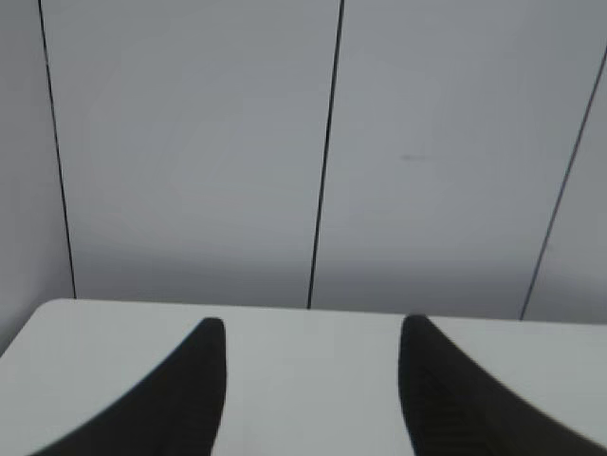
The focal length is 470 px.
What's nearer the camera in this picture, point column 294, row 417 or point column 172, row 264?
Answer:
Point column 294, row 417
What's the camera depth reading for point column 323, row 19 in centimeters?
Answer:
~59.3 centimetres
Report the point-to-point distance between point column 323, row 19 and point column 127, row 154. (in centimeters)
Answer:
~32.4 centimetres
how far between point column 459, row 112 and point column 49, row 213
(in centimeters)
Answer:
~58.9 centimetres
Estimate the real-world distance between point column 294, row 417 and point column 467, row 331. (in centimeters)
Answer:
~32.0 centimetres
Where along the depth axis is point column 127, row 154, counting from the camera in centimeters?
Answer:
~65.8 centimetres
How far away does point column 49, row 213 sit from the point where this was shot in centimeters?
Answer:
~65.9 centimetres
